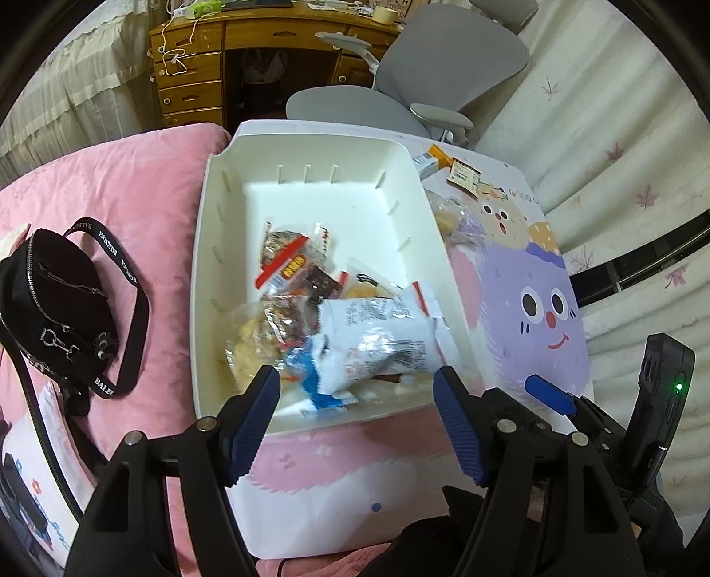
I wonder if the grey office chair at x=422, y=80 is further away from the camera than the white plastic bin at x=213, y=249.
Answer: yes
What's the camera's distance to the cartoon-printed table at x=533, y=311? Reply in plain English.
Answer: Depth: 39.6 cm.
Depth difference? the small sachet at x=466, y=175 vs. point x=372, y=340. Reply in plain English.
Answer: Something like 23.0 cm.
How far is the orange packet at x=437, y=160 from me, looking through this camera? Reply in plain English.
Answer: Maybe 42.6 cm.
Camera distance of point x=531, y=298? Reply in plain English.
Answer: The camera is 40.6 cm from point x=531, y=298.
